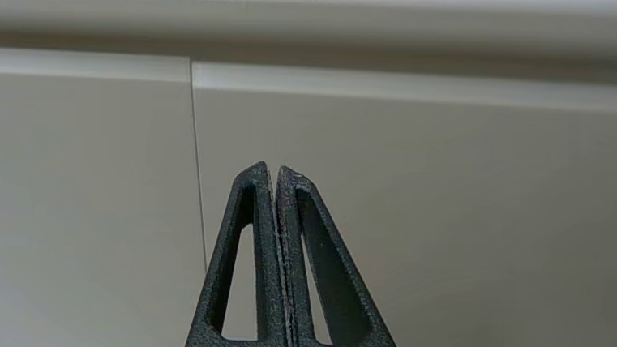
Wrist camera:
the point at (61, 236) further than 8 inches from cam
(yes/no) Yes
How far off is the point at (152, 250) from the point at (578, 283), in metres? ~0.303 metres
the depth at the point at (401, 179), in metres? ~0.327 metres
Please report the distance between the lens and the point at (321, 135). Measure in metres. ~0.306 metres
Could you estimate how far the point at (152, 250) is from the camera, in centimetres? ~37.9 centimetres
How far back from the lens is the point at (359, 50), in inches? ~11.1 inches
